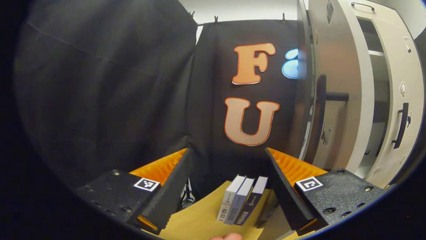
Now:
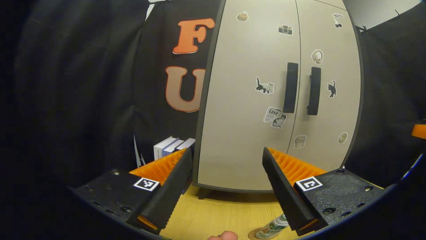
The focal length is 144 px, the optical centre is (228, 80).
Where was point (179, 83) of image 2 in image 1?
[241, 116]
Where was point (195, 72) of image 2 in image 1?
[260, 105]
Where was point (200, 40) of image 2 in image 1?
[262, 69]
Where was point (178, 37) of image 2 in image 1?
[237, 65]
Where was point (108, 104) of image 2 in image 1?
[158, 137]
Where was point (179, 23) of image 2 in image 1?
[235, 49]
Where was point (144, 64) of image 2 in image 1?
[199, 94]
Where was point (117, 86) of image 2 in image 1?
[168, 117]
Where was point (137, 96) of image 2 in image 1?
[191, 128]
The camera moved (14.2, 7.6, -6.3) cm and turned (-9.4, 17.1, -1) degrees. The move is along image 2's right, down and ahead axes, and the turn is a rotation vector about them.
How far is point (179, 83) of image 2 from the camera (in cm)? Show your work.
Same point in image 1: (241, 116)
Lens distortion: too large to triangulate
Depth by eye ~ 91.1 cm
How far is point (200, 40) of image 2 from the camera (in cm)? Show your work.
Same point in image 1: (262, 69)
Lens distortion: too large to triangulate
Depth by eye ~ 92.4 cm
